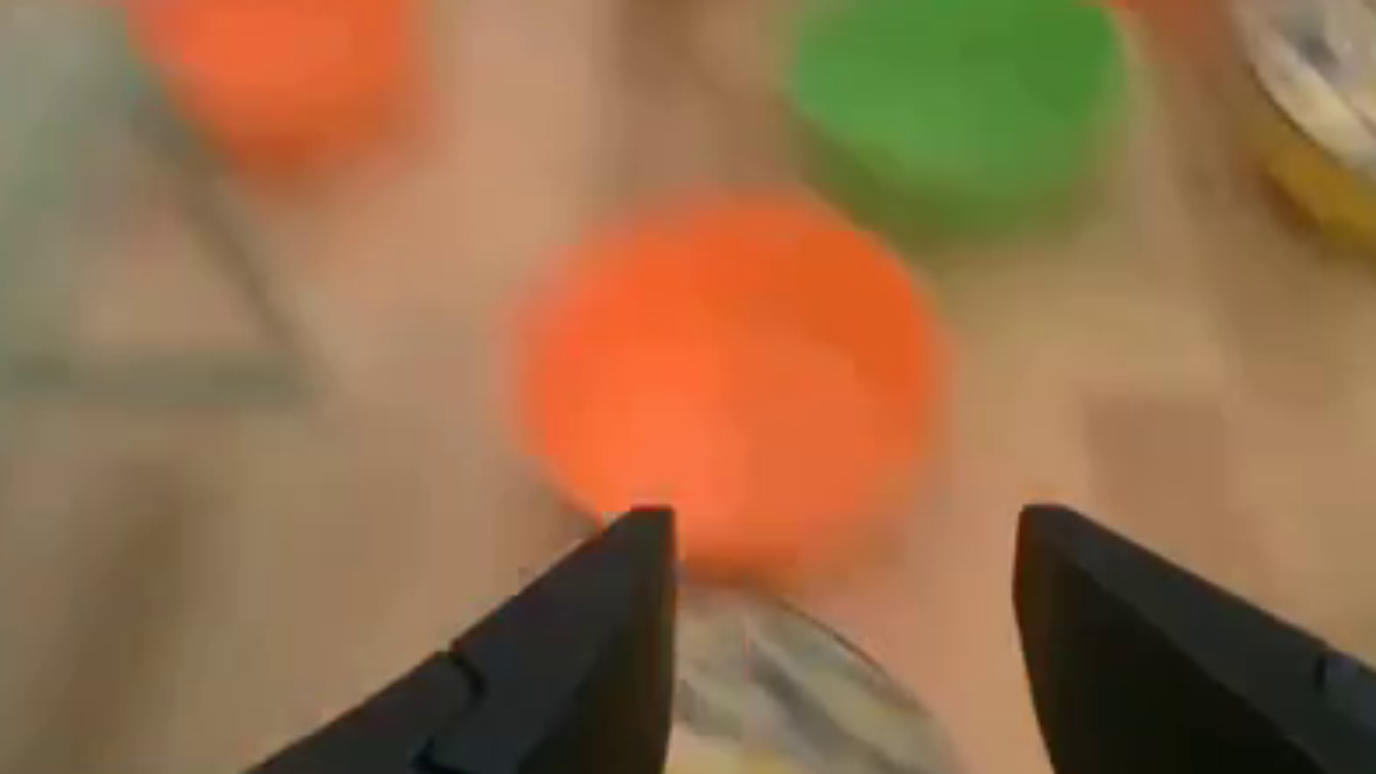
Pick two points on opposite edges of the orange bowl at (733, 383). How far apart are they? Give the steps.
Real size ≈ 11.8 cm
Edge pixels: (557, 279), (913, 475)
Size in pixels = √((913 − 557)² + (475 − 279)²) = 406 px
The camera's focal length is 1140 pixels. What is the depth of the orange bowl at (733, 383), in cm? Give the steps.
Distance = focal length × real size / size in pixels = 1140 × 11.8 / 406 = 33.1 cm
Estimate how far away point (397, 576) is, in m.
0.321
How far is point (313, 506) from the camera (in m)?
0.336
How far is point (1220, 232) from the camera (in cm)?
38.6
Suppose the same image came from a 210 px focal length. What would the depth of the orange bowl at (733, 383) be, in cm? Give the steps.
Distance = focal length × real size / size in pixels = 210 × 11.8 / 406 = 6.1 cm
